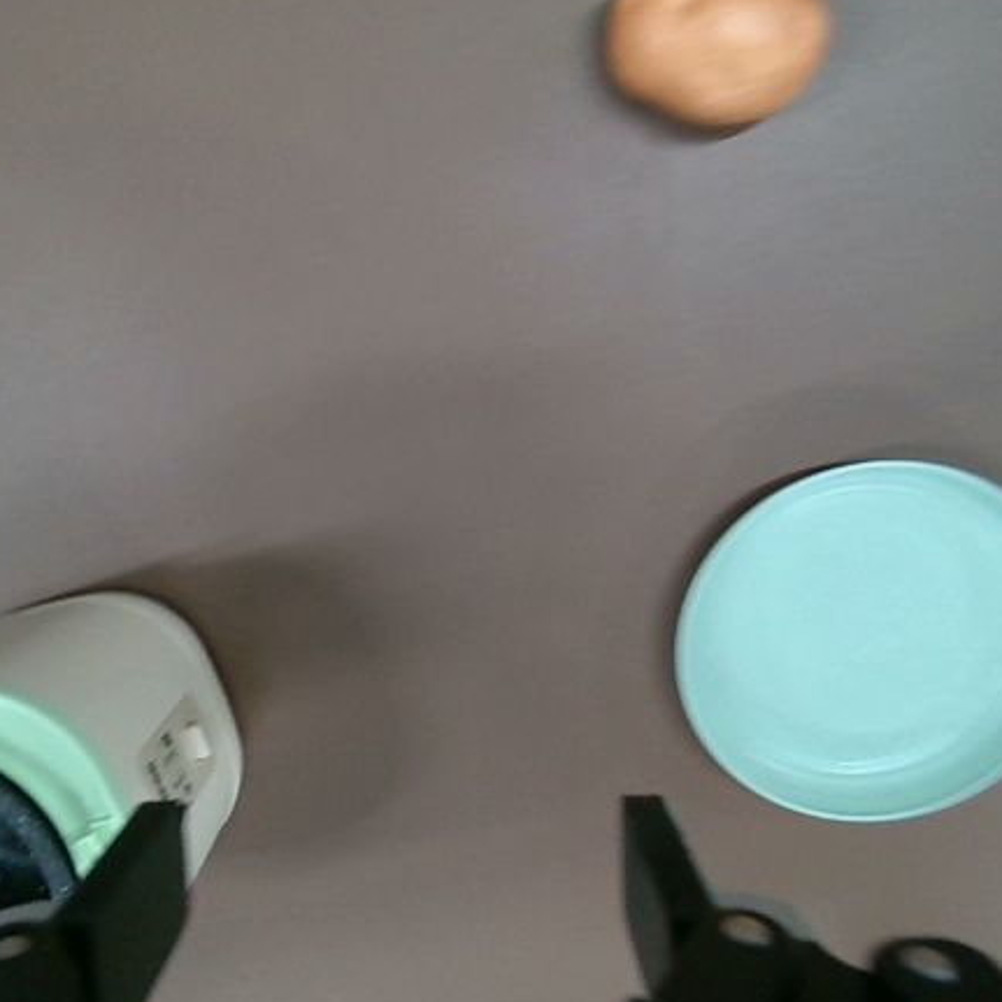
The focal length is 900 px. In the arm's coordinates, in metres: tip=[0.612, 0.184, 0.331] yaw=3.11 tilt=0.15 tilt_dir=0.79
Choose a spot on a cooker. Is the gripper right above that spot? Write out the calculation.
Cooker: pixel (63, 693)
Where the gripper would land: (516, 448)
Error right in the image ≈ -0.187 m
Error up in the image ≈ -0.080 m
Image right, in the arm's axes = (cos(yaw), sin(yaw)) = (cos(3.11), sin(3.11)) = (-1.000, 0.032)
Image up, in the arm's axes = (-sin(yaw), cos(yaw)) = (-0.032, -1.000)
Move = error right × image right + error up × image up = -0.187 × (-1.000, 0.032) + (-0.080) × (-0.032, -1.000) = (0.190, 0.074) m
Goal = tip + move = (0.612, 0.184) + (0.190, 0.074) = (0.802, 0.258) m
Distance to move = √(0.190² + 0.074²) = 0.204 m
Lined up (within 0.02 m)? 0.204 ≥ 0.02, so no
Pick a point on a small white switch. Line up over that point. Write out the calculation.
Small white switch: pixel (191, 747)
Where the gripper would land: (516, 448)
Error right in the image ≈ -0.159 m
Error up in the image ≈ -0.135 m
Image right, in the arm's axes = (cos(yaw), sin(yaw)) = (cos(3.11), sin(3.11)) = (-1.000, 0.032)
Image up, in the arm's axes = (-sin(yaw), cos(yaw)) = (-0.032, -1.000)
Move = error right × image right + error up × image up = -0.159 × (-1.000, 0.032) + (-0.135) × (-0.032, -1.000) = (0.163, 0.130) m
Goal = tip + move = (0.612, 0.184) + (0.163, 0.130) = (0.775, 0.314) m
Distance to move = √(0.163² + 0.130²) = 0.208 m
Lined up before the move (within 0.02 m)? 0.208 ≥ 0.02, so no
